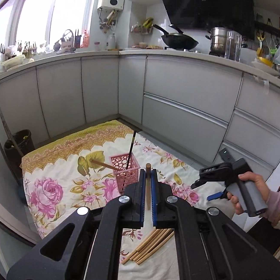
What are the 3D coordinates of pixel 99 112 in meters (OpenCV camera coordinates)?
(-0.417, -0.282, 1.310)

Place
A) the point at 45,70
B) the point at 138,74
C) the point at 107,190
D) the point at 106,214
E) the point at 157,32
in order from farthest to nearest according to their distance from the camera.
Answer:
the point at 157,32
the point at 138,74
the point at 45,70
the point at 107,190
the point at 106,214

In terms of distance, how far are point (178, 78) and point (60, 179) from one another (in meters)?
0.875

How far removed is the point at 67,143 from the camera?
57.3cm

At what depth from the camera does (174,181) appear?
17.52 inches

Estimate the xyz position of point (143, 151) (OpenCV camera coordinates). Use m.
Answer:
(0.016, 0.049, 0.581)

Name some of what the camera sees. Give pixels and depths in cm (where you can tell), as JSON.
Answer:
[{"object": "basket", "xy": [125, 172], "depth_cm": 35.6}, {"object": "single chopstick", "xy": [147, 187]}]

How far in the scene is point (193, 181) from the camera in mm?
439

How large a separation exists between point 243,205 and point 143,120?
111.2 cm

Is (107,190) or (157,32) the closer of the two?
(107,190)

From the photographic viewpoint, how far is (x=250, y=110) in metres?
0.523

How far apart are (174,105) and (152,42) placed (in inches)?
42.83

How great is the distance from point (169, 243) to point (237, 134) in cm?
69.9

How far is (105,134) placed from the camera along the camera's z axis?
2.212 feet

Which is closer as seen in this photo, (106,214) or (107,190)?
(106,214)

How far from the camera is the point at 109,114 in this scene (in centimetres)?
140.6

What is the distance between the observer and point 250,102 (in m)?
0.510

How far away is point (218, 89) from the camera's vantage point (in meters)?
0.628
